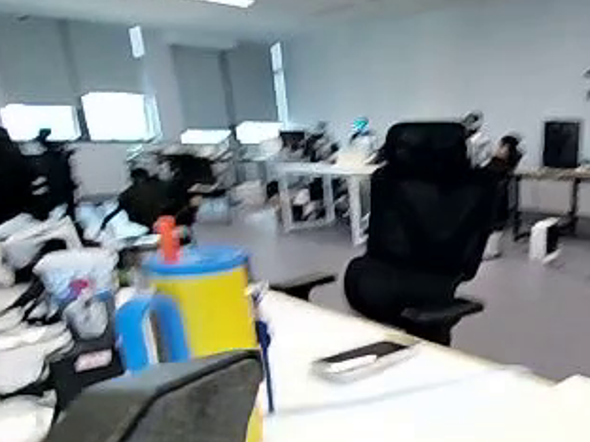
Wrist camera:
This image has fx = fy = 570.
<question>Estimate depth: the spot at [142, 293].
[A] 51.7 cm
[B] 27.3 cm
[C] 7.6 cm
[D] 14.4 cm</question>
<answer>A</answer>
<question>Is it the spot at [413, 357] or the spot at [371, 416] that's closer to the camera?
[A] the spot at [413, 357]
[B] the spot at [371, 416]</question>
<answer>B</answer>
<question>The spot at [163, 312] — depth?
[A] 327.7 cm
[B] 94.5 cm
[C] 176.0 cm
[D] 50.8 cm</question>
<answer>D</answer>
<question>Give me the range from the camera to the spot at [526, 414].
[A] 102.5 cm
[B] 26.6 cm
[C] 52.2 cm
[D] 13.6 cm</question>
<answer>C</answer>
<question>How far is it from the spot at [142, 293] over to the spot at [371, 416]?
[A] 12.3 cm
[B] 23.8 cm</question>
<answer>B</answer>
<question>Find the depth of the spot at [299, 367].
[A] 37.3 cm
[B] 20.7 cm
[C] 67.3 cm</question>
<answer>C</answer>
